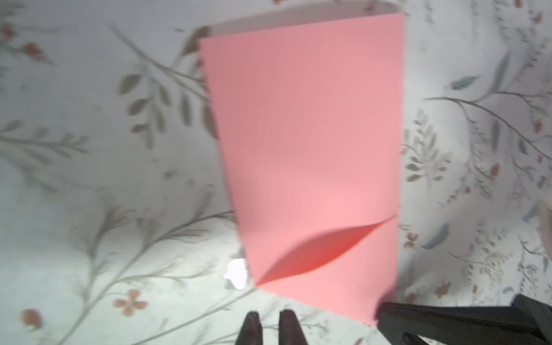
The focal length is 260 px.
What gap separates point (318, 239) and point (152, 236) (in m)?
0.082

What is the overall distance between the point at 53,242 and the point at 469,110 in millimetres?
225

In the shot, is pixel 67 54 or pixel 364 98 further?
pixel 364 98

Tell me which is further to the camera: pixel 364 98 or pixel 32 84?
pixel 364 98

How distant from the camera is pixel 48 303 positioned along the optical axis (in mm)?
96

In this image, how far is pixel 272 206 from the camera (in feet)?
0.411

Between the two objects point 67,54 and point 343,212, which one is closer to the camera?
point 67,54

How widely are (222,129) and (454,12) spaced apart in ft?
0.461

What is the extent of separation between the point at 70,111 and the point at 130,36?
0.031 metres

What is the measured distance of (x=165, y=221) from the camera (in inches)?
4.21

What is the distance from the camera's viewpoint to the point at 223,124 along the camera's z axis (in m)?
0.107

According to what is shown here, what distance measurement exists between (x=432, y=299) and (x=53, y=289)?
9.44 inches

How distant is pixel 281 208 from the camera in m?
0.128

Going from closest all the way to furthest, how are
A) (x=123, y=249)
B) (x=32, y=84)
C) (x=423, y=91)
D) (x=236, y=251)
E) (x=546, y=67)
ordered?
(x=32, y=84) < (x=123, y=249) < (x=236, y=251) < (x=423, y=91) < (x=546, y=67)

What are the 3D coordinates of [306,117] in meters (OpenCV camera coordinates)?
(0.013, -0.023, 0.121)

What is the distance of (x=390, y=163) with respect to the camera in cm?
15.1

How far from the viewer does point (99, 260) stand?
10.0cm

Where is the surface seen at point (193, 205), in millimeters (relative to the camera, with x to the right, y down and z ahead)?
(-35, 13, 110)

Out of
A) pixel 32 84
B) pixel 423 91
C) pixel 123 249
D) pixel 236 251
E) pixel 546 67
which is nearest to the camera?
pixel 32 84

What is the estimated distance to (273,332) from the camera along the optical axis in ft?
0.478

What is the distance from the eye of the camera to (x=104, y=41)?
0.281 feet

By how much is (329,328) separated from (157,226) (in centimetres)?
12.4

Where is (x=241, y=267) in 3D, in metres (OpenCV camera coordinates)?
(-0.017, 0.044, 0.127)
